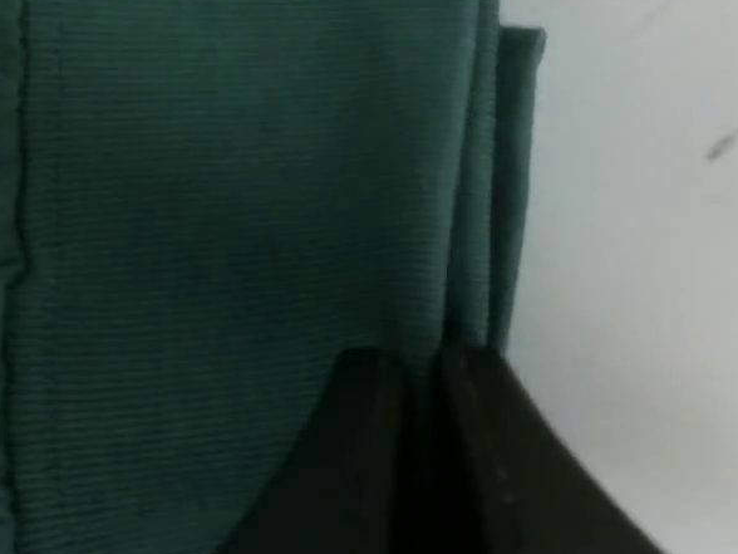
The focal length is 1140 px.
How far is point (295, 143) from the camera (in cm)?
12.3
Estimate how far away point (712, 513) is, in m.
0.121
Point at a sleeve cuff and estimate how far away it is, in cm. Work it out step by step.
Pixel: (257, 78)
Opposite edges: (26, 177), (491, 202)
Size in the image = sqrt((491 - 26)^2 + (202 - 177)^2) = 466 px
True size: about 5.1 cm
Distance from the camera = focal length * true size / size in the image = 1140 * 5.1 / 466 = 12.5 cm
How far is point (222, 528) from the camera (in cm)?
11.9
